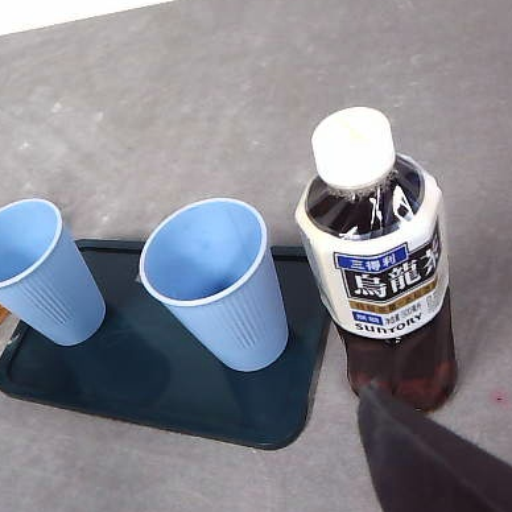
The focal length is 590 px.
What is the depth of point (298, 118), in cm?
56.4
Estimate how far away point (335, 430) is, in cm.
37.6
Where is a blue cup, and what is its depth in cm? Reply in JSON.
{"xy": [205, 261], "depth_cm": 41.7}
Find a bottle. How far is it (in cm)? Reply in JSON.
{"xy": [368, 215], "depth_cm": 24.5}
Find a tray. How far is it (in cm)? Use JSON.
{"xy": [143, 371], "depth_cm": 45.1}
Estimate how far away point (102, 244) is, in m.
0.55
